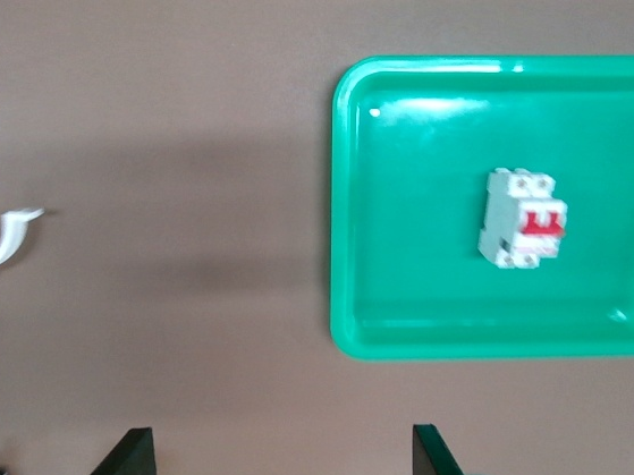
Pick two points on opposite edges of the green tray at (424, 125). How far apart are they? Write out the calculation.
Physical size ≈ 26.4 cm
Edges: (501, 58), (501, 356)
Apparent size = 356 - 58 = 298 px
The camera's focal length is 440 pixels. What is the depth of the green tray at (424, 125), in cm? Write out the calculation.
Distance = focal length × physical size / apparent size = 440 × 26.4 / 298 = 39.0 cm
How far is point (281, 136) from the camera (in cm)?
37.5
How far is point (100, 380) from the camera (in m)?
0.450
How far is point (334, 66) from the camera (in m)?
0.357
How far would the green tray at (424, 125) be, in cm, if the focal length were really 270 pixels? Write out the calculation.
Distance = focal length × physical size / apparent size = 270 × 26.4 / 298 = 23.9 cm
